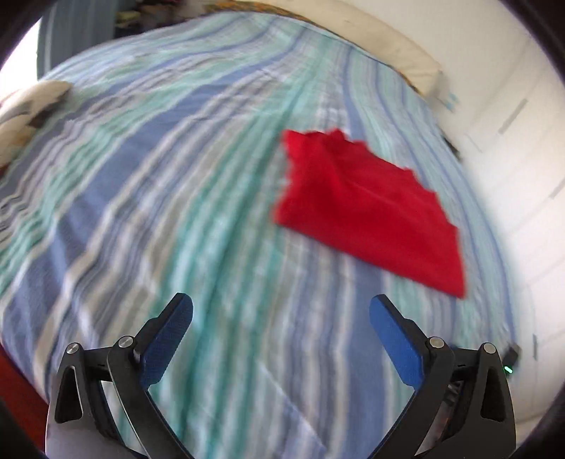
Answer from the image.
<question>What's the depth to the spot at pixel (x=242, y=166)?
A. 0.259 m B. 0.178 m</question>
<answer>A</answer>
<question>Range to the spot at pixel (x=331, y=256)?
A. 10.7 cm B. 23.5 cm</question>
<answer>B</answer>
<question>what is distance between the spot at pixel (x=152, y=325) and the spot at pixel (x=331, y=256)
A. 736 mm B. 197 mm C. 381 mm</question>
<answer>B</answer>
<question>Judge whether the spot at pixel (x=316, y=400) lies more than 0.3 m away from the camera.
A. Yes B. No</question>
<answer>B</answer>
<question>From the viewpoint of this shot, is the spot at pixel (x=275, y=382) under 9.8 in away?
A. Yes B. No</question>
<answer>A</answer>
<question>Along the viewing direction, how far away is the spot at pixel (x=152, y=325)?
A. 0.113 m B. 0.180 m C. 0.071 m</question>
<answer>C</answer>
